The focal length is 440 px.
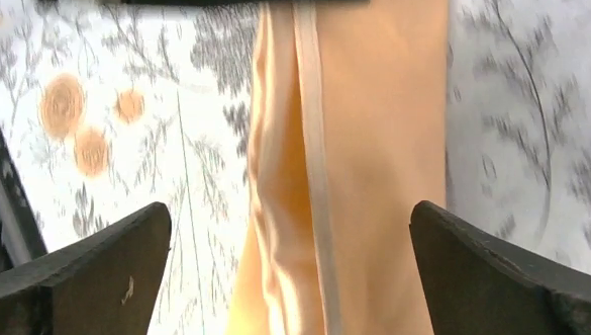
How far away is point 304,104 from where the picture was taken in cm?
13.7

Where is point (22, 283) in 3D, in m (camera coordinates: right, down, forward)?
(-0.050, 0.021, 0.079)

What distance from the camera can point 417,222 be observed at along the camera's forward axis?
5.81 inches

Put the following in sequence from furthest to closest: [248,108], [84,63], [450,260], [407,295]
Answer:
[84,63]
[248,108]
[407,295]
[450,260]

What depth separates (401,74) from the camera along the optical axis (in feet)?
0.522

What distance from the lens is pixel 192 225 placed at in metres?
0.232

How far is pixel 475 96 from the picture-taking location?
183 mm

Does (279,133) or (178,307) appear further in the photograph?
(178,307)

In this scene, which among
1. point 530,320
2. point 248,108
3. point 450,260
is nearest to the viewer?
point 530,320

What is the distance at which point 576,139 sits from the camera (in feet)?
0.553

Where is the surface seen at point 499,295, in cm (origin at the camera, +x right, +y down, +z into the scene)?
(4.1, 2.6, 8.9)

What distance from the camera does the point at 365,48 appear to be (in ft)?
0.487

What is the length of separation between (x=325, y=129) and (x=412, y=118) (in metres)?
0.041

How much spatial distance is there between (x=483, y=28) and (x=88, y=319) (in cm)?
17.8

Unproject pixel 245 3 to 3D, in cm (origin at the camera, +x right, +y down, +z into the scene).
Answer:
(-1.2, -4.1, 10.9)

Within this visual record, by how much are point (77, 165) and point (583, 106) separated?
0.868ft

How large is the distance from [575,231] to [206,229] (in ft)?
0.542

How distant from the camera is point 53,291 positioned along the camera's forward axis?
7.9 centimetres

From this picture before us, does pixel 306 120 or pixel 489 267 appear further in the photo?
pixel 306 120

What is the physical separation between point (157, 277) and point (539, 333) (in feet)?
0.351

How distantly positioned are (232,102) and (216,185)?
0.044 metres

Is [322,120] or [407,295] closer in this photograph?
[322,120]

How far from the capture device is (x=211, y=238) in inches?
8.93
